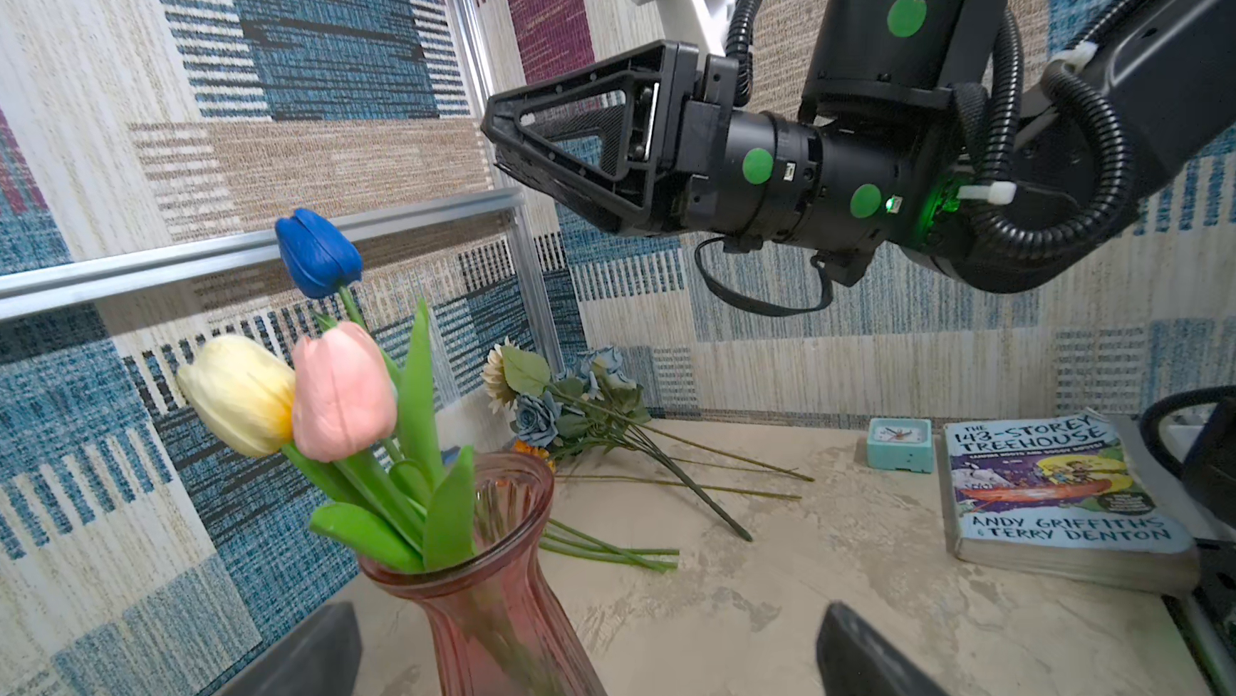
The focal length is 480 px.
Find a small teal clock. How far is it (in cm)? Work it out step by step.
Location: (901, 436)
Edge pixels: (900, 469), (902, 418)
Size in the image = √((902 - 900)² + (469 - 418)²) = 51 px
Real size ≈ 6.0 cm
Distance = focal length × real size / size in the image = 480 × 6.0 / 51 = 56.5 cm
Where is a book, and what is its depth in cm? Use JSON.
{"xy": [1053, 508], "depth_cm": 39.9}
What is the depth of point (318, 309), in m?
0.605
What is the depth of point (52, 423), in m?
0.417
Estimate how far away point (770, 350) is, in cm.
71.0
